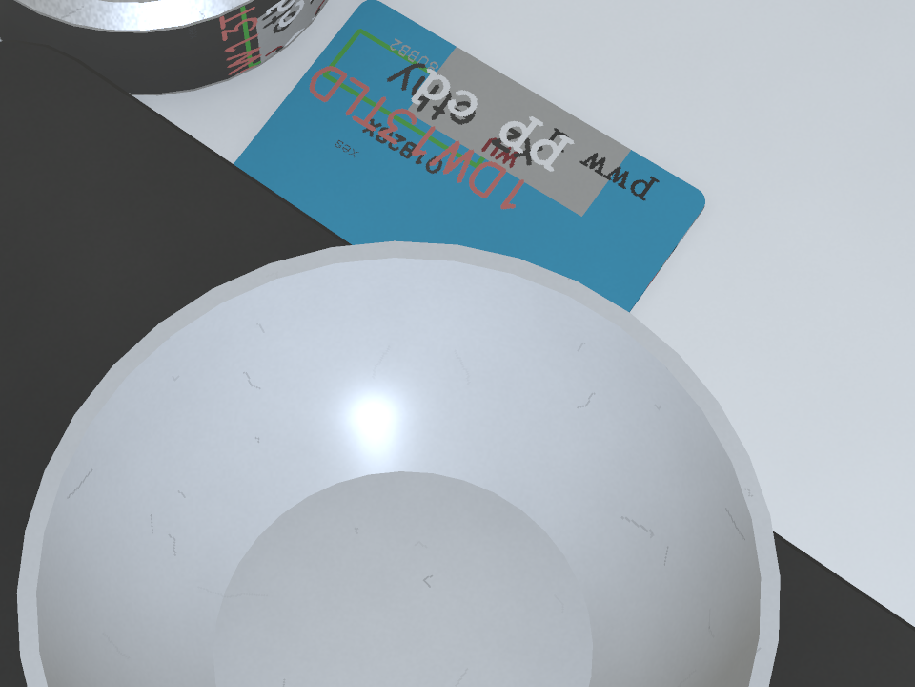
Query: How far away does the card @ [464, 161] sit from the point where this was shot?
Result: Estimated at 0.616 m.
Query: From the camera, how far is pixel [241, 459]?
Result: Somewhere near 0.498 m.
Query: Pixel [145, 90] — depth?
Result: Roughly 0.617 m.
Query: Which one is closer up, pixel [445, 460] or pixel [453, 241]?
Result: pixel [445, 460]
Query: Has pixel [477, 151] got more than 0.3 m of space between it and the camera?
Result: yes
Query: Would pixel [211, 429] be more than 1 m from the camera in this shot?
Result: no
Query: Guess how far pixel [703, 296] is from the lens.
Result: 0.604 m, roughly.
